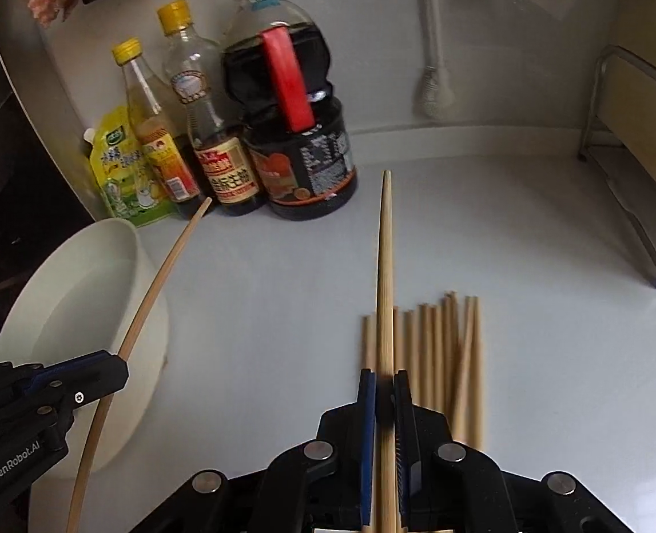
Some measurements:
- Give me the range from the camera to the surface at x=213, y=413. A rough figure will do.
- 251 millimeters.
- Is the separation between the surface at x=324, y=131 and the camera under 200 millimeters? True or false?
- False.
- How far does the camera sit from the surface at x=599, y=327? A rough figure will do.
- 211 millimeters.
- For this image, is the camera closer to the surface at x=359, y=487 or not, when compared with the surface at x=595, y=424? True or false?
- True.
- Judge whether the surface at x=404, y=100 lies more than 870 millimeters away from the camera. True or false?
- False.
- camera to the surface at x=505, y=404 distance pls
A rough figure will do.
- 200 millimeters.
